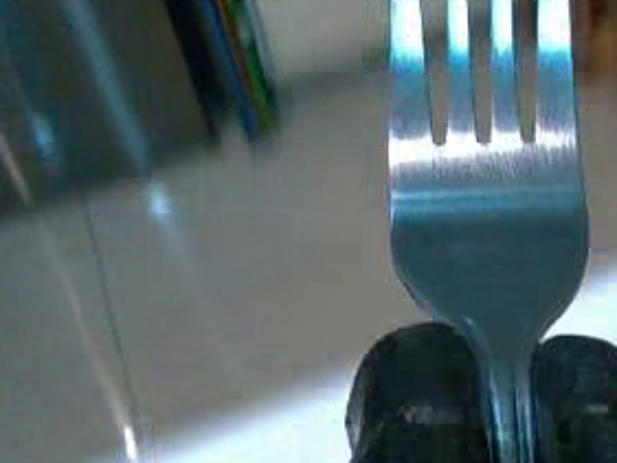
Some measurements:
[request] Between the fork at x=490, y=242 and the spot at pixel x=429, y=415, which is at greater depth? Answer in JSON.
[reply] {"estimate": "fork at x=490, y=242"}
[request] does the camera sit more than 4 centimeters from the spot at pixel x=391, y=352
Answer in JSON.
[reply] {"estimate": true}
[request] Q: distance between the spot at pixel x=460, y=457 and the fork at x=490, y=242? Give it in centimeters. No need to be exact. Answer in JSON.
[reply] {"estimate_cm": 4}
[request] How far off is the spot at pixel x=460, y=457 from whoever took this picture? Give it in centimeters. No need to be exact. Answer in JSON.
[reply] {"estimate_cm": 7}
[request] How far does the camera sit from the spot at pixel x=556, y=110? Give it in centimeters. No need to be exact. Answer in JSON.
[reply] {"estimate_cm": 11}
